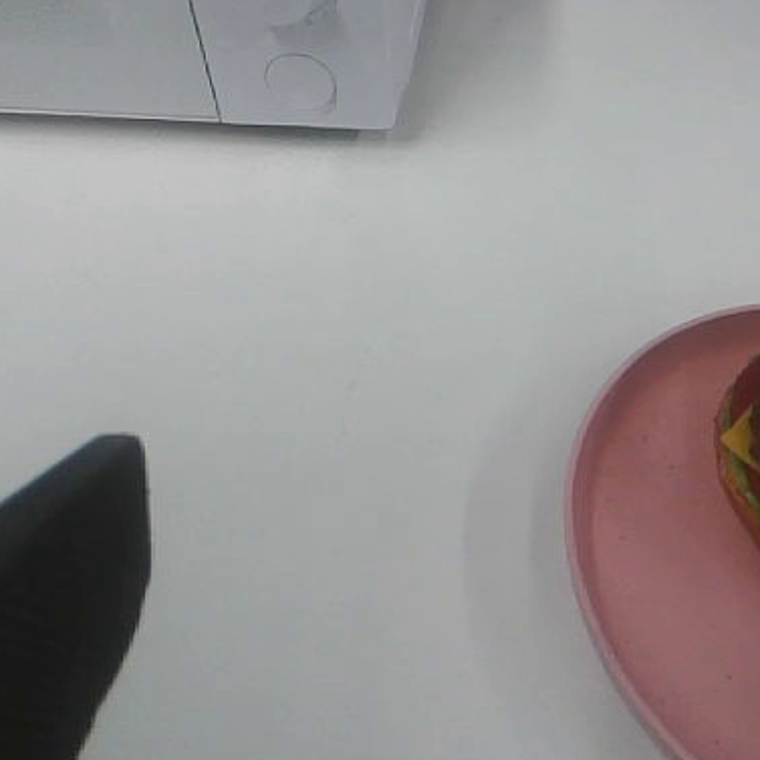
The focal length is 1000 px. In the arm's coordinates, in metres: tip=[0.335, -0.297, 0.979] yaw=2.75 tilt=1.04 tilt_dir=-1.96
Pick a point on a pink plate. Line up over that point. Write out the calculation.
Pink plate: pixel (648, 547)
Going straight down, the gripper lands: below the image
Offset right in the image ≈ 0.067 m
Offset up in the image ≈ 0.096 m
Image right, in the arm's axes = (cos(yaw), sin(yaw)) = (cos(2.75), sin(2.75)) = (-0.924, 0.382)
Image up, in the arm's axes = (-sin(yaw), cos(yaw)) = (-0.382, -0.924)
Move = offset right × image right + offset up × image up = 0.067 × (-0.924, 0.382) + 0.096 × (-0.382, -0.924) = (-0.099, -0.063) m
Goal = tip + move = (0.335, -0.297) + (-0.099, -0.063) = (0.236, -0.360) m
Distance to move = √((-0.099)² + (-0.063)²) = 0.117 m
Lined up before moving (within 0.02 m)? 0.117 ≥ 0.02, so no
